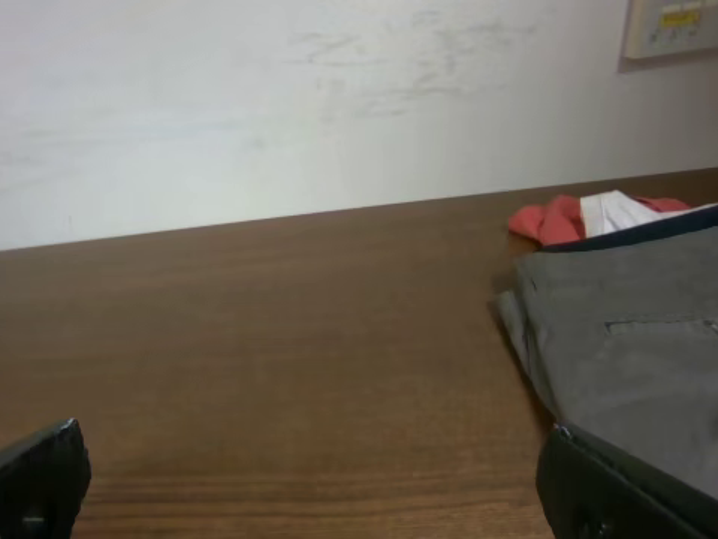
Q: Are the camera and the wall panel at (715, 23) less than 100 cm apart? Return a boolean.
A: True
